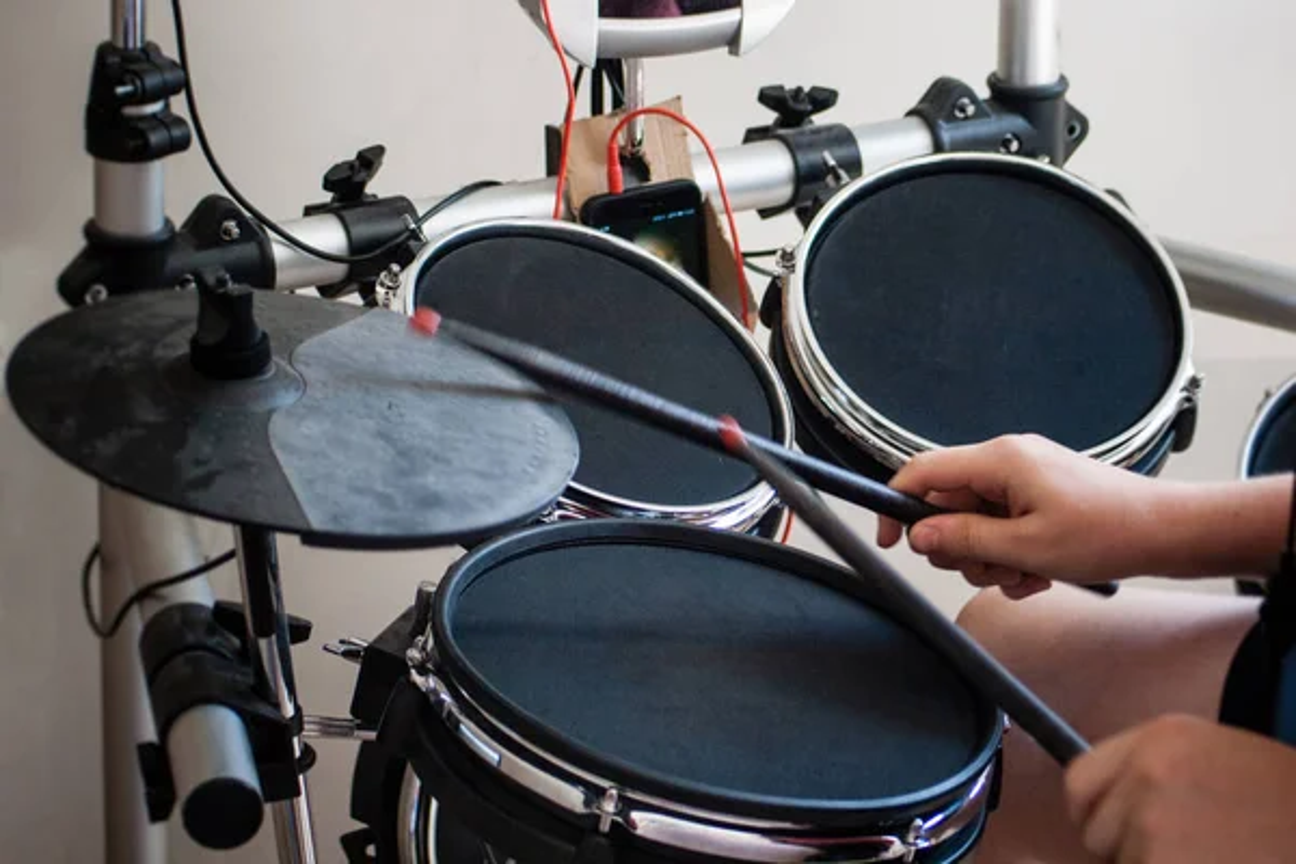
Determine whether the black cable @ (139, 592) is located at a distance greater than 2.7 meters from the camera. No
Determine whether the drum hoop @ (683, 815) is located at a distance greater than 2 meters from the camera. No
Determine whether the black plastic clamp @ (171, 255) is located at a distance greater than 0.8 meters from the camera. Yes
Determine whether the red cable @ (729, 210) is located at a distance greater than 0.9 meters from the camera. Yes
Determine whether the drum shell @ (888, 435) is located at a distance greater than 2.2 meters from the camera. No
